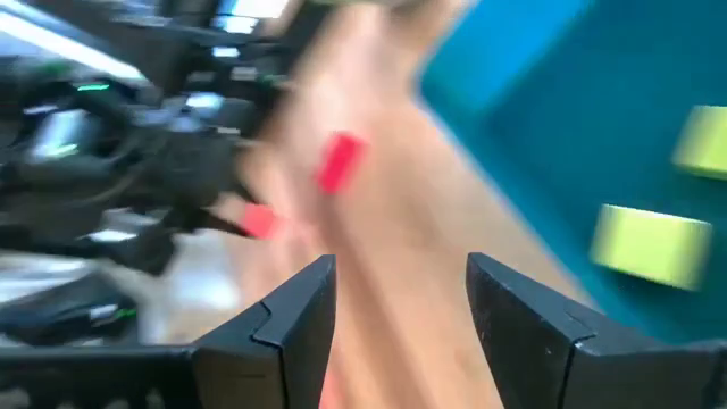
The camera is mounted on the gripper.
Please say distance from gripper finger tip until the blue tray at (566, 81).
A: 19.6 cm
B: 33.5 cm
A
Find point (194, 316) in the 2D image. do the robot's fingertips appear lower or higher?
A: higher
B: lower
A
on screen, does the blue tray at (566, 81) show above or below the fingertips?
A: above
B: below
A
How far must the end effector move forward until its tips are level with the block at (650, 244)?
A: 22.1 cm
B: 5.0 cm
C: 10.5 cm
B
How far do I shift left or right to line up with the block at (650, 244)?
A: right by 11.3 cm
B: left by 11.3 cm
A
